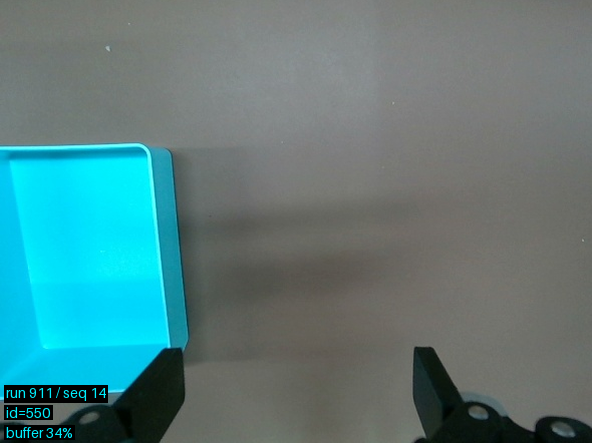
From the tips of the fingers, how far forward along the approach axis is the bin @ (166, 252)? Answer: 32.7 cm
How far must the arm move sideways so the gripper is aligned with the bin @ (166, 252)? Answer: 19.1 cm to the left
